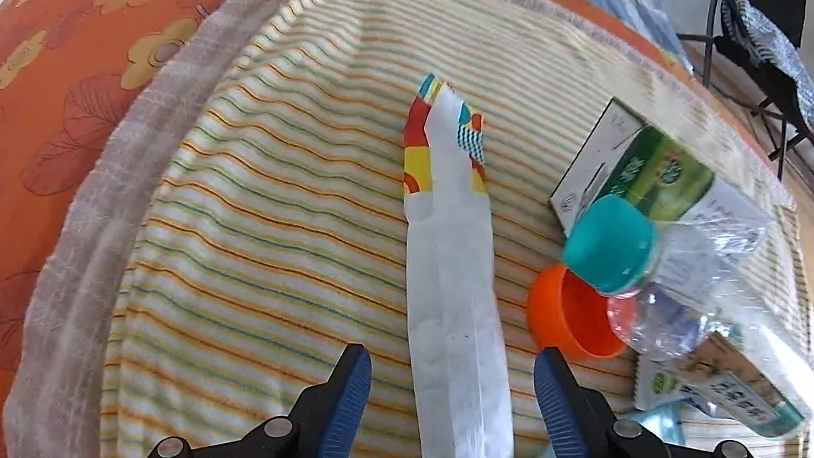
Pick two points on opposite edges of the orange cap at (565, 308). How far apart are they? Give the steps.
Real size: about 4.1 cm
Edge pixels: (549, 267), (585, 359)
Size in pixels = sqrt((585 - 549)^2 + (359 - 267)^2) = 99 px
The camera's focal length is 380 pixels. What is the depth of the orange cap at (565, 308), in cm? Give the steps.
Distance = focal length * real size / size in pixels = 380 * 4.1 / 99 = 15.7 cm
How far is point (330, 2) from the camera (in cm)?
19.2
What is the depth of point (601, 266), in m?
0.118
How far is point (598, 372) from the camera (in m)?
0.164
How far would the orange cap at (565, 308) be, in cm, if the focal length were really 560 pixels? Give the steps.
Distance = focal length * real size / size in pixels = 560 * 4.1 / 99 = 23.2 cm
